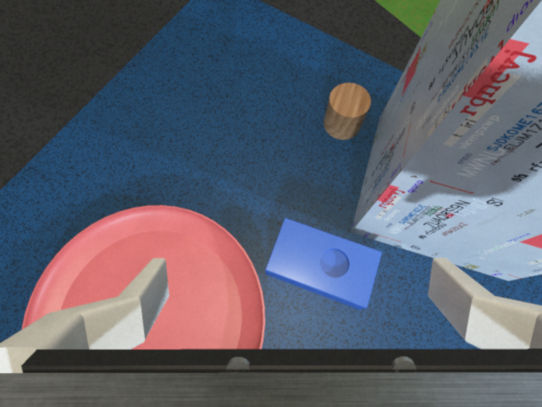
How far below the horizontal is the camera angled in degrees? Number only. 70
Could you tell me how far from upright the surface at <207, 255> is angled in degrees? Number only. 90
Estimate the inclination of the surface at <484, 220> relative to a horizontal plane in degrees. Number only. 90
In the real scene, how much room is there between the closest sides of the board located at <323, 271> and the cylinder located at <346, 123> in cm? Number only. 7.7
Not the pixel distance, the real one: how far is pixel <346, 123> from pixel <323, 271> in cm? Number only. 10.3
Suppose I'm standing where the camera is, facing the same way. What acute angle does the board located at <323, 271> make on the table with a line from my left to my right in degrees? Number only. 20
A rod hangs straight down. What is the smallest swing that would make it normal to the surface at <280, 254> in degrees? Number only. 0
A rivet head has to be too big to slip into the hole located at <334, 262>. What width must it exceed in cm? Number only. 1.8
